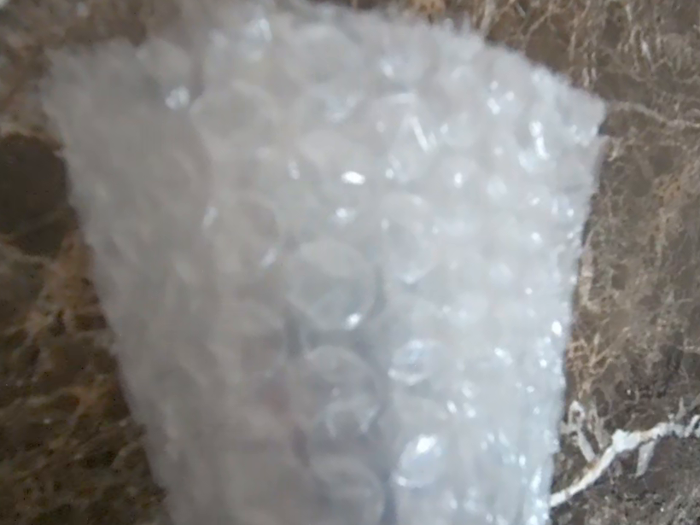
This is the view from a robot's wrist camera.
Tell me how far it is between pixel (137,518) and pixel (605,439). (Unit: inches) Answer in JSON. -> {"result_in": 5.4}
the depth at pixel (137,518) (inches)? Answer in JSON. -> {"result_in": 3.8}
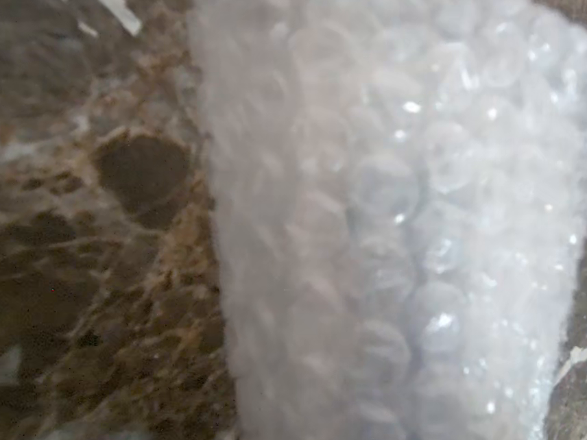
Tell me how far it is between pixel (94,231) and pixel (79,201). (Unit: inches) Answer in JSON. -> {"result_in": 0.2}
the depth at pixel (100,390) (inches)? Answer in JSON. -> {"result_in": 3.7}
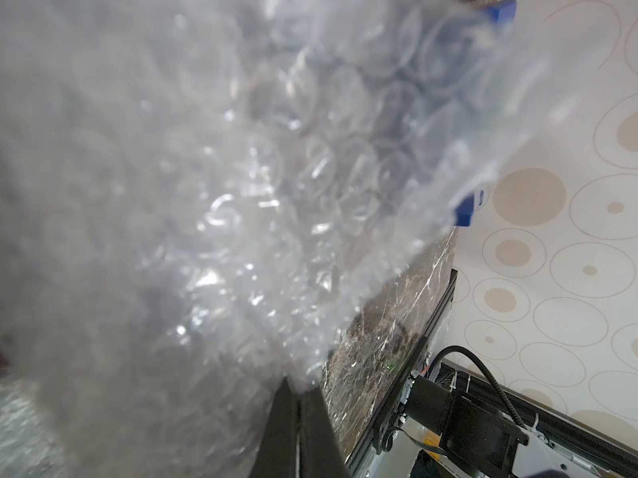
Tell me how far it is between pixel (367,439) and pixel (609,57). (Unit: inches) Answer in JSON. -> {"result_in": 24.5}
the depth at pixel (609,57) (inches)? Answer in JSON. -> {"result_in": 16.8}
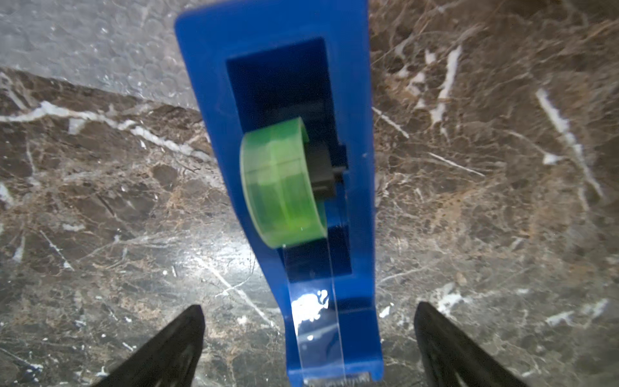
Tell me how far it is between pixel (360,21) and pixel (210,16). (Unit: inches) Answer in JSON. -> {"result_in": 1.7}
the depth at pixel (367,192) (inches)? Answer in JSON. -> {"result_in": 3.1}
